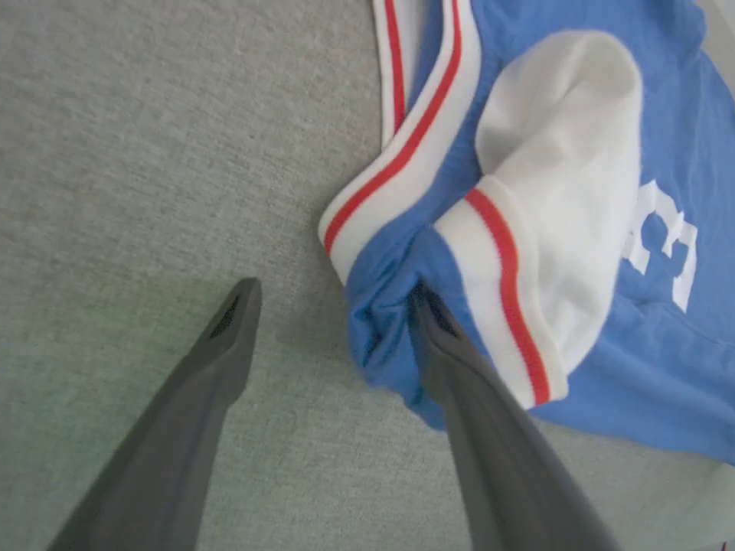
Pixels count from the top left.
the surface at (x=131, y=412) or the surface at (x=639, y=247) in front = surface at (x=131, y=412)
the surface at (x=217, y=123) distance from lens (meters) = 0.096
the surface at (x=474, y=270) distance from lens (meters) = 0.101
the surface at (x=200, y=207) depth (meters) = 0.097
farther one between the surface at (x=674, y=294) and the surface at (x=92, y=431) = surface at (x=674, y=294)
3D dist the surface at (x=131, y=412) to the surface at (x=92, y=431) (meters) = 0.011
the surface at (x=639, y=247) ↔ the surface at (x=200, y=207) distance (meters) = 0.220
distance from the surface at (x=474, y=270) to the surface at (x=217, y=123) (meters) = 0.079
